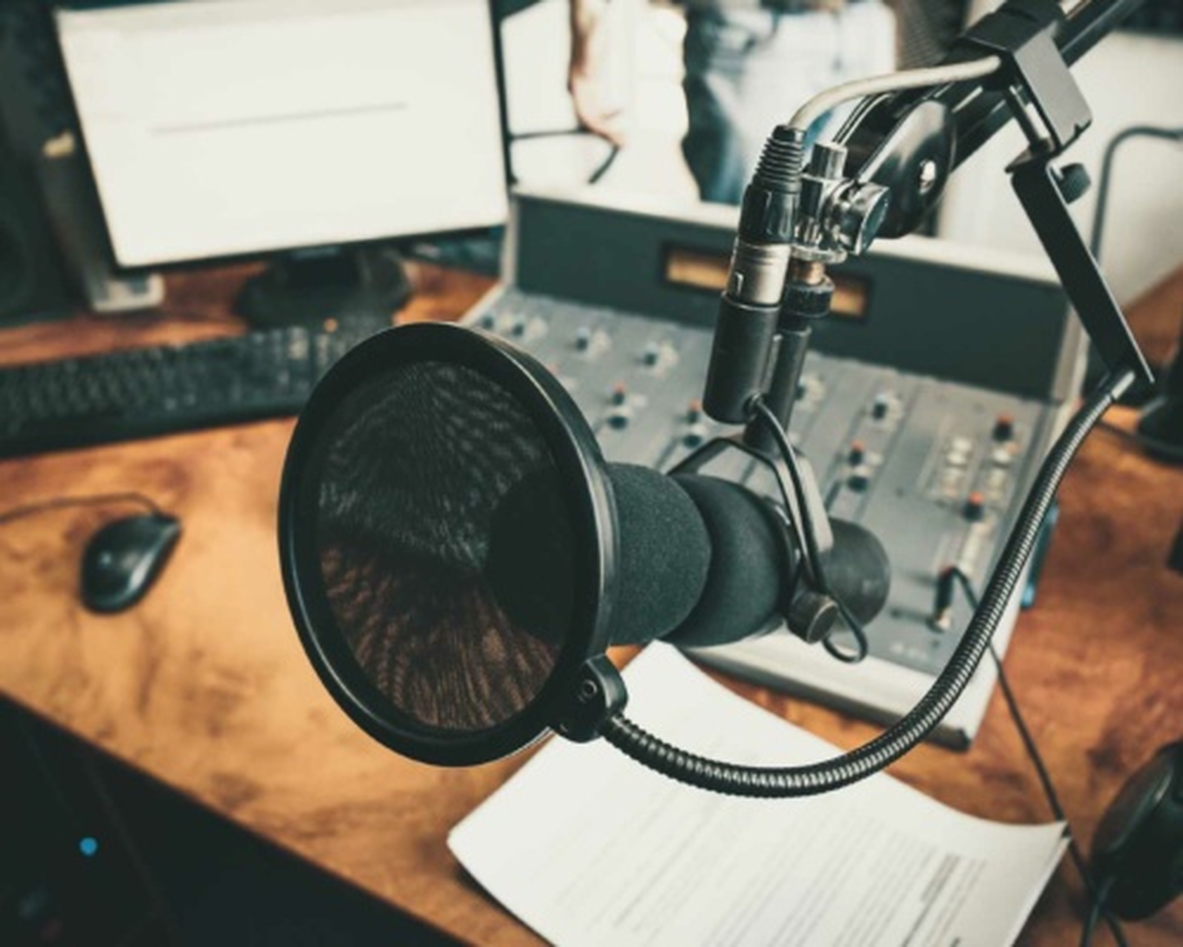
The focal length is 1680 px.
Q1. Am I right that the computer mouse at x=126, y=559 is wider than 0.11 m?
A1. Nope.

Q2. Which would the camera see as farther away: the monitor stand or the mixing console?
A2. The monitor stand.

